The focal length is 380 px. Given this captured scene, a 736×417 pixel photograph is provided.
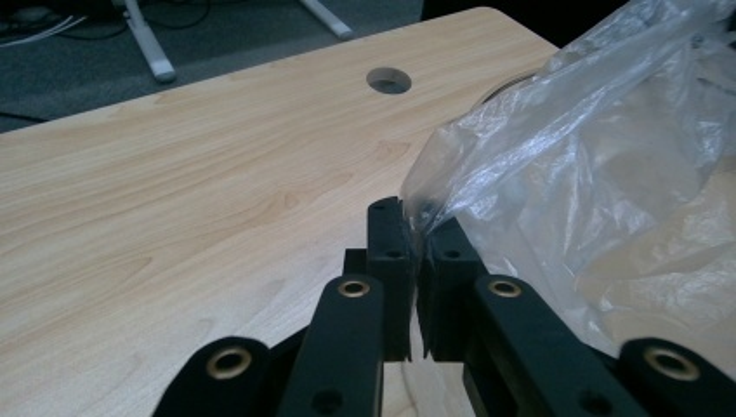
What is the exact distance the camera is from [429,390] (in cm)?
22.6

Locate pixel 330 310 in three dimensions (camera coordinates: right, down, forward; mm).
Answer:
(-7, 18, 67)

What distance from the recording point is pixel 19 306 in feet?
0.751

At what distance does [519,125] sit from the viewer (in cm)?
12.7

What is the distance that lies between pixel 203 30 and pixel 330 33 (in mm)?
535

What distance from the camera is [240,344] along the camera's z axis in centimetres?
6.2

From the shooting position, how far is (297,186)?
308 millimetres

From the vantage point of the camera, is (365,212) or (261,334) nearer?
(261,334)

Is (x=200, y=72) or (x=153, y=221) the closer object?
(x=153, y=221)

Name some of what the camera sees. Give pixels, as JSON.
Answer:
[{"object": "bag", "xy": [598, 165]}]

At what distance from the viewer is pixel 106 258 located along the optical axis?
0.254m

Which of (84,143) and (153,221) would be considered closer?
(153,221)

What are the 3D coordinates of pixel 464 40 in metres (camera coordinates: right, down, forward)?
(0.122, -0.215, 0.479)

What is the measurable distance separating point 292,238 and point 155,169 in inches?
5.15

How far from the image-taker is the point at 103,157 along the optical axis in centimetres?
30.5

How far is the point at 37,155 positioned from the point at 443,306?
0.360m

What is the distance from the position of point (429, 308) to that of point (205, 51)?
5.540ft

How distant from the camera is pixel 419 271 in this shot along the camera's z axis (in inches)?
3.49
